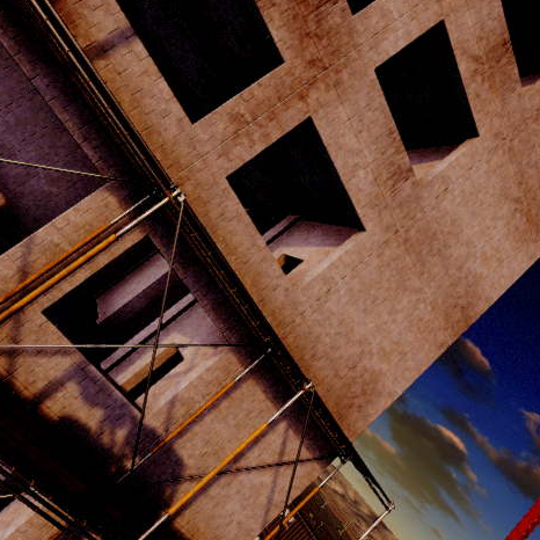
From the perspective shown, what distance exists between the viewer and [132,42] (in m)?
5.73

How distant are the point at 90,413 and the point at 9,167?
31.3 feet

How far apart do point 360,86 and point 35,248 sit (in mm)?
7010

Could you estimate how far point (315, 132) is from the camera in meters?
7.71

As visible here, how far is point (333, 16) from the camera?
7.25 metres

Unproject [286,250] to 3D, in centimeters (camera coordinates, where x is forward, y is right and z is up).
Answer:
(1101, 45, 57)

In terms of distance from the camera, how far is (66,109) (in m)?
5.49

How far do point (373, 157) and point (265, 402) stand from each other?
5.97m

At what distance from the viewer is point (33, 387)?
6.10 metres

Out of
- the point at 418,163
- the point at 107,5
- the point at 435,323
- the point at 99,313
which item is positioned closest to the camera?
the point at 107,5

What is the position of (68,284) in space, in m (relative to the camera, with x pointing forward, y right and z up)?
(6.03, -3.44, -0.25)

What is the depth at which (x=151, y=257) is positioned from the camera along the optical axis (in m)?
18.1

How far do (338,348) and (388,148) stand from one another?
15.5ft

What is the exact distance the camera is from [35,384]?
6.10 metres

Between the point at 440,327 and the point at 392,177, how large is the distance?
4475mm

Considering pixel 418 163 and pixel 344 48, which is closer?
pixel 344 48

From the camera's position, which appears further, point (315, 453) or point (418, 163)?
point (418, 163)

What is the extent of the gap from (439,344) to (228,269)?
768cm

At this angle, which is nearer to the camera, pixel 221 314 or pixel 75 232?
pixel 75 232

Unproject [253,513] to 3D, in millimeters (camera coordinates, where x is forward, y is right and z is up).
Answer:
(8943, -438, -5793)

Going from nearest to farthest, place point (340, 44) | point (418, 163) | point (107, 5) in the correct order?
point (107, 5)
point (340, 44)
point (418, 163)

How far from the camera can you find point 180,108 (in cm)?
628

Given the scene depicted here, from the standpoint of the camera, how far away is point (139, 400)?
854 centimetres
